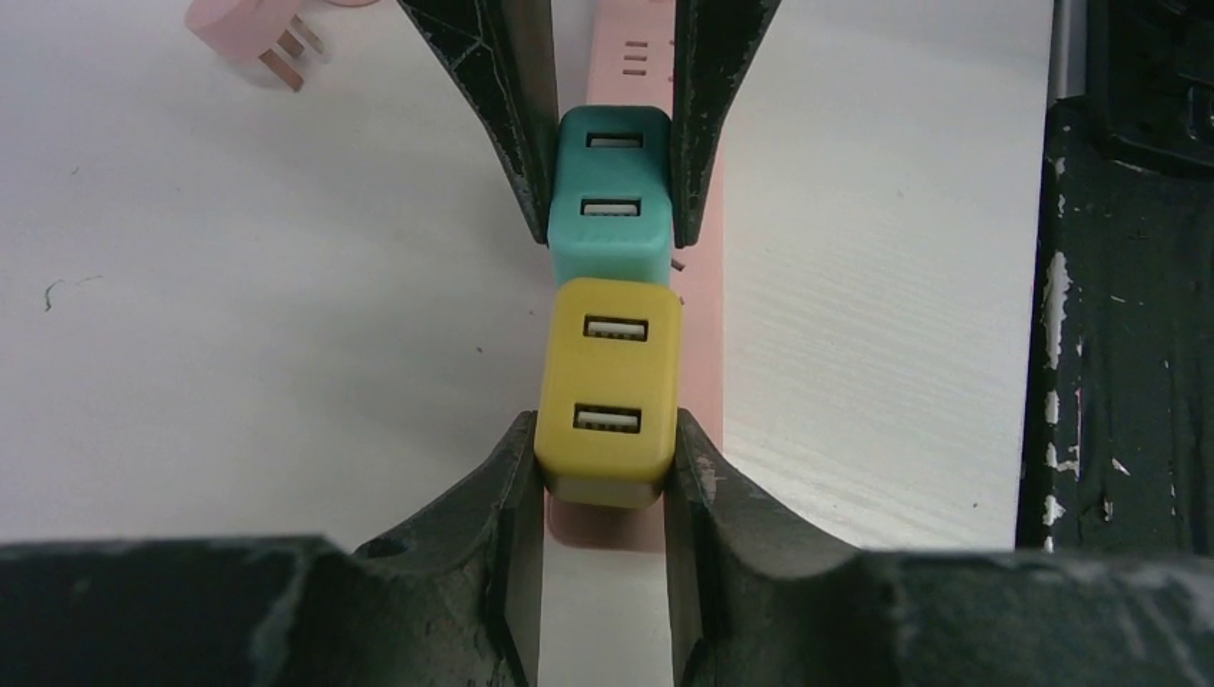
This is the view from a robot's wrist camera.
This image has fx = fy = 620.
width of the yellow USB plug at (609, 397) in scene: 1 inch.
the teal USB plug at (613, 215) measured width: 1 inch.
